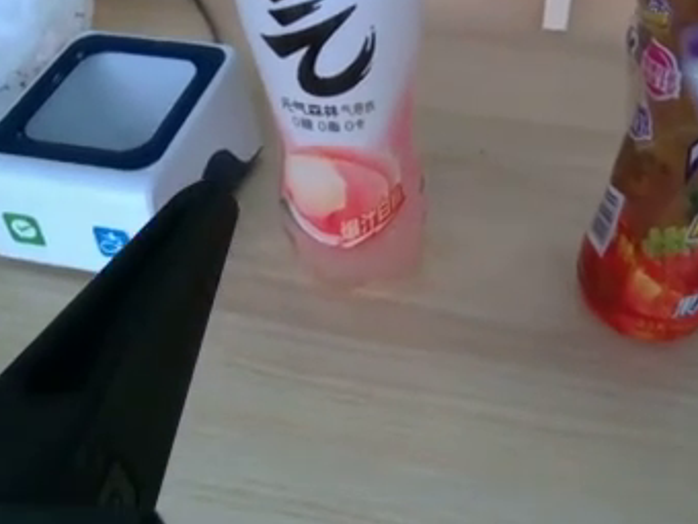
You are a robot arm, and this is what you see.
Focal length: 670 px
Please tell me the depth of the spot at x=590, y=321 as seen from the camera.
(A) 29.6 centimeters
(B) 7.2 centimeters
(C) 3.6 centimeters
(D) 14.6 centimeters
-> A
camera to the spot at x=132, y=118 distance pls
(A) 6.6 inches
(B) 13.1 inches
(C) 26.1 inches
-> B
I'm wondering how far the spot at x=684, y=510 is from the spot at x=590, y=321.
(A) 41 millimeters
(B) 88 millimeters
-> B
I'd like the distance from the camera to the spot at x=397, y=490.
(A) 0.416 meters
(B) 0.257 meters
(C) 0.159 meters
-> B
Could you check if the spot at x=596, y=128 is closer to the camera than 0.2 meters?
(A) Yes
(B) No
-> B
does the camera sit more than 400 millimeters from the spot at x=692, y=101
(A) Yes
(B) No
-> B
